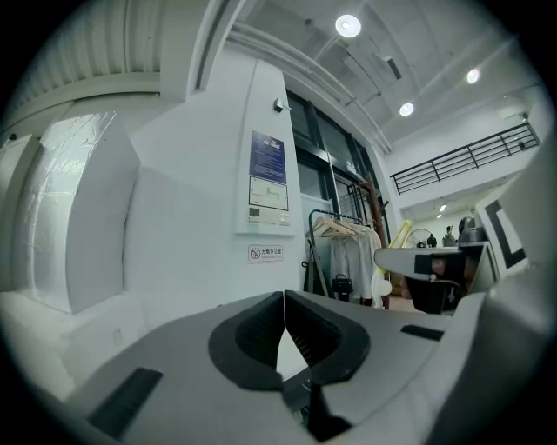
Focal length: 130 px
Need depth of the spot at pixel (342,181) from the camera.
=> The depth is 7.3ft.
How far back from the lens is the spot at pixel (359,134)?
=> Looks like 10.5ft.
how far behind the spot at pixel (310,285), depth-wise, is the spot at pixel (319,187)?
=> About 3.7ft further away.
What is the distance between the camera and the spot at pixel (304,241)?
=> Approximately 3.2ft.
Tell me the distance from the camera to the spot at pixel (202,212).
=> I'd estimate 2.2ft.
